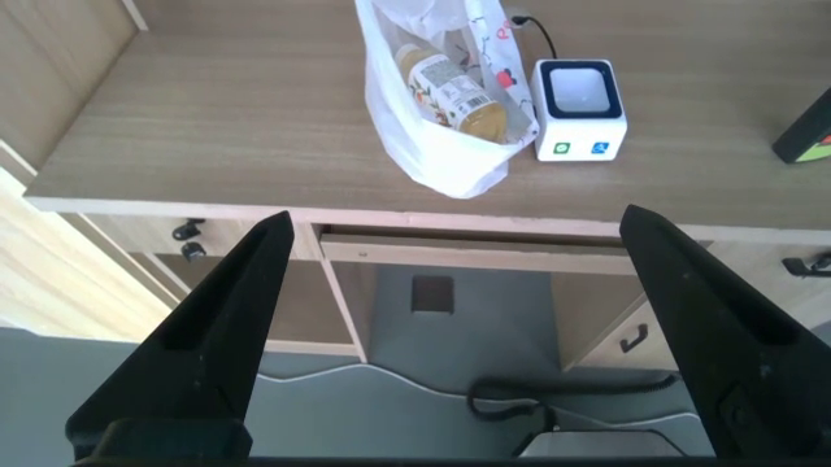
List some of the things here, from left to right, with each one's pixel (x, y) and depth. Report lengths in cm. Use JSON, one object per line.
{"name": "plastic bottle", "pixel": [436, 83], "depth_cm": 50.1}
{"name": "white plastic bag", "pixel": [477, 34], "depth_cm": 53.3}
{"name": "black power cable", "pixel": [486, 387], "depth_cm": 108.3}

